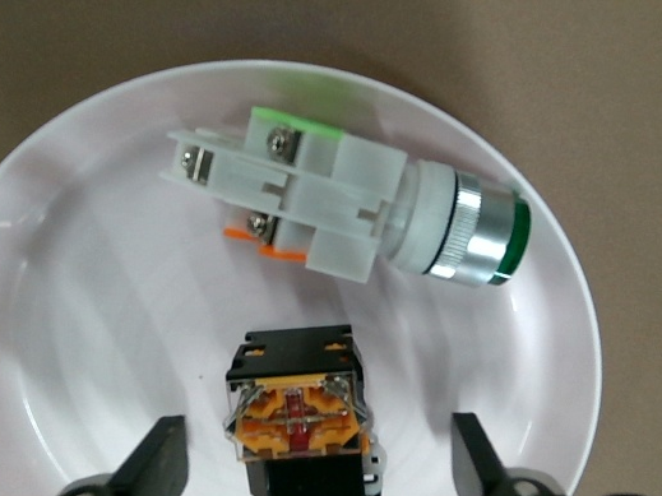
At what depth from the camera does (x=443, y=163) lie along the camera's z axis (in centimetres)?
11.4

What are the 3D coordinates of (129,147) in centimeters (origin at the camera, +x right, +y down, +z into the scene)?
(-5.2, -2.6, 12.8)

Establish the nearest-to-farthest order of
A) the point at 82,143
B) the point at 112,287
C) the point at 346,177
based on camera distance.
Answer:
the point at 346,177 → the point at 82,143 → the point at 112,287

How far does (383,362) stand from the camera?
0.493ft

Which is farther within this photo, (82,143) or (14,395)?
(14,395)

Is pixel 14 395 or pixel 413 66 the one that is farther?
pixel 14 395

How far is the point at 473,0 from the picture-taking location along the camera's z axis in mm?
125

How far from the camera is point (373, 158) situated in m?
0.10

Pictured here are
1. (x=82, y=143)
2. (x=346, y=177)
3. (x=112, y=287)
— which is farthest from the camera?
(x=112, y=287)

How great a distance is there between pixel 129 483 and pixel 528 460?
11.4cm

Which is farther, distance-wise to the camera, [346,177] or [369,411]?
[369,411]

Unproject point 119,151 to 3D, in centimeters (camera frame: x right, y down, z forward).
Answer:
(-5.4, -2.5, 12.8)

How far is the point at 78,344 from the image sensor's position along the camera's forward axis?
150mm

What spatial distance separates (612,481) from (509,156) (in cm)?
11.8

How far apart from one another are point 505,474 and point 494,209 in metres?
0.06

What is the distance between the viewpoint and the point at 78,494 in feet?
0.35

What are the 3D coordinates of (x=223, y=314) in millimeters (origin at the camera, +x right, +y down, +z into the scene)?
(-32, 20, 148)

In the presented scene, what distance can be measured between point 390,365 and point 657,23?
4.70 inches

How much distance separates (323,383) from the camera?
0.13 meters

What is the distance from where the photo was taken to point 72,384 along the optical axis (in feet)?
0.51

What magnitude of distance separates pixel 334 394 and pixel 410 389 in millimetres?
35

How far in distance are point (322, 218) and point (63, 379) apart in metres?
0.10

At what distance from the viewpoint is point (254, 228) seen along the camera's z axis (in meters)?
0.11
